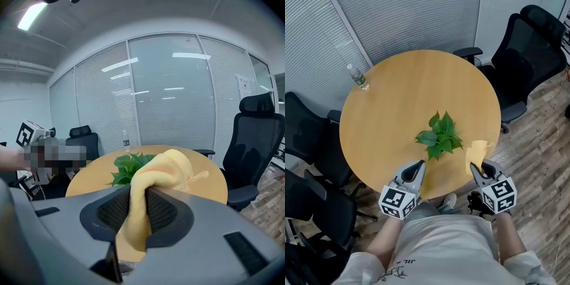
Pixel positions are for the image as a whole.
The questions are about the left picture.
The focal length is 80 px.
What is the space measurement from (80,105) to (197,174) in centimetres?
180.8

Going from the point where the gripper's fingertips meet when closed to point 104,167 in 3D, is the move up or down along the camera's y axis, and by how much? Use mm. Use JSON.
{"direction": "down", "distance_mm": 144}

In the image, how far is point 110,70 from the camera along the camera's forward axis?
979 mm

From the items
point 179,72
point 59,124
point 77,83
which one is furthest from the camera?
point 59,124

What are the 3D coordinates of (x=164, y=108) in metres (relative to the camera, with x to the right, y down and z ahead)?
(0.295, -0.443, 1.035)

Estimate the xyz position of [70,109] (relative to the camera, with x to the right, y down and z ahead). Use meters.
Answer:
(-1.381, -0.643, 1.242)

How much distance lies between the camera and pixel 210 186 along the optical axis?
1.034 ft

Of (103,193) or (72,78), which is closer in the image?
(103,193)

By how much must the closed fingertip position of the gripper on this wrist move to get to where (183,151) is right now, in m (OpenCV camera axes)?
(0.398, 0.028, 0.646)

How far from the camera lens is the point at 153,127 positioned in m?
1.123

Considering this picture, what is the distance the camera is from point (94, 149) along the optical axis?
1181mm

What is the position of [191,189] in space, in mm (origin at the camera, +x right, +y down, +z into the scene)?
(228, 215, 330)

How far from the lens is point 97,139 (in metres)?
1.268

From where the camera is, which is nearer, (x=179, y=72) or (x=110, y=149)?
(x=179, y=72)

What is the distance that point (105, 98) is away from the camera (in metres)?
1.107

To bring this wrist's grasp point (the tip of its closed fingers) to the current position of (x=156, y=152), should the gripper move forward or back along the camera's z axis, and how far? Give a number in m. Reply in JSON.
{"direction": "forward", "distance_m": 0.683}

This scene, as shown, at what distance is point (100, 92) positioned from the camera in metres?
1.091

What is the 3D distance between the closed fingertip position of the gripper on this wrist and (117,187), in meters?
0.022

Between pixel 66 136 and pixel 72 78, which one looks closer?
pixel 72 78

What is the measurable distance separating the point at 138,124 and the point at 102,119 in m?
0.582

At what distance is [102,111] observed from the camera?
1.166m

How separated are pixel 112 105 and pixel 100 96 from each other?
26.4 centimetres

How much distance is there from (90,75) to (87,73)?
108 millimetres

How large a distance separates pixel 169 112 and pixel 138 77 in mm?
648

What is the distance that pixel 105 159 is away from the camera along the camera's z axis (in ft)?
2.480

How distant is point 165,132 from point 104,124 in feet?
3.010

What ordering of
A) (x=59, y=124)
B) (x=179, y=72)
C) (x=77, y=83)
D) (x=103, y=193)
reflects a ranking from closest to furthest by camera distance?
(x=103, y=193) < (x=179, y=72) < (x=77, y=83) < (x=59, y=124)
